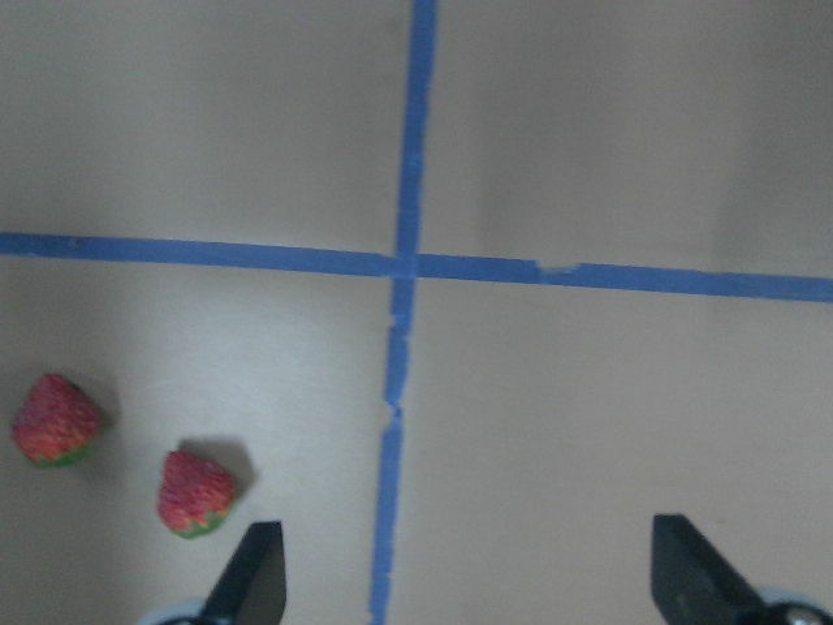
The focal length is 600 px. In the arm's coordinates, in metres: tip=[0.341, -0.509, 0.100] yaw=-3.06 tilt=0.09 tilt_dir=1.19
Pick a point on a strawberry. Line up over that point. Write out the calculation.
Strawberry: at (56, 423)
Where the gripper would land: (458, 403)
Offset right in the picture ≈ -0.164 m
Offset up in the picture ≈ -0.001 m
Picture right, in the arm's axes = (cos(yaw), sin(yaw)) = (cos(-3.06), sin(-3.06)) = (-0.997, -0.082)
Picture up, in the arm's axes = (-sin(yaw), cos(yaw)) = (0.082, -0.997)
Move = offset right * picture right + offset up * picture up = -0.164 * (-0.997, -0.082) + (-0.001) * (0.082, -0.997) = (0.163, 0.014) m
New position = tip + move = (0.341, -0.509) + (0.163, 0.014) = (0.504, -0.495) m
Distance to move = sqrt(0.163^2 + 0.014^2) = 0.164 m
Lined up to begin with (within 0.02 m)? 0.164 >= 0.02, so no
